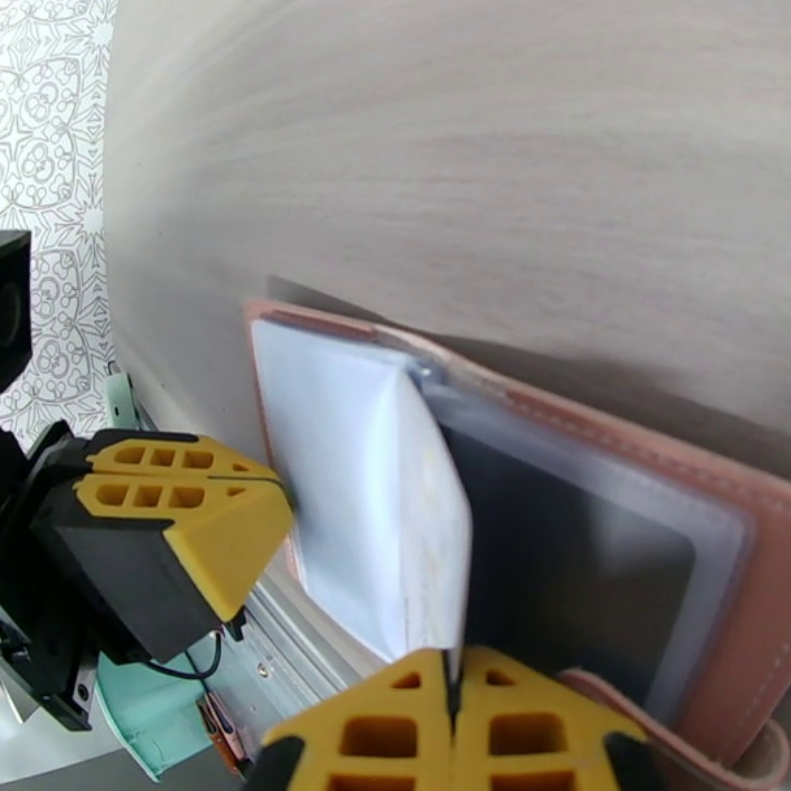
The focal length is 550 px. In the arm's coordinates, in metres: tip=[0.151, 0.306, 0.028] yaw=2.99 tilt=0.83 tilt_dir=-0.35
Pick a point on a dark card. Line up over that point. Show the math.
Dark card: pixel (569, 560)
Where the gripper would land: (517, 646)
Offset right in the image ~ 0.009 m
Offset up in the image ~ 0.025 m
Image right, in the arm's axes = (cos(yaw), sin(yaw)) = (cos(2.99), sin(2.99)) = (-0.989, 0.151)
Image up, in the arm's axes = (-sin(yaw), cos(yaw)) = (-0.151, -0.989)
Move = offset right * image right + offset up * image up = 0.009 * (-0.989, 0.151) + 0.025 * (-0.151, -0.989) = (-0.013, -0.023) m
Goal = tip + move = (0.151, 0.306) + (-0.013, -0.023) = (0.138, 0.283) m
Length of the move = sqrt((-0.013)**2 + (-0.023)**2) = 0.026 m
Lined up before moving (within 0.02 m)? 0.026 >= 0.02, so no
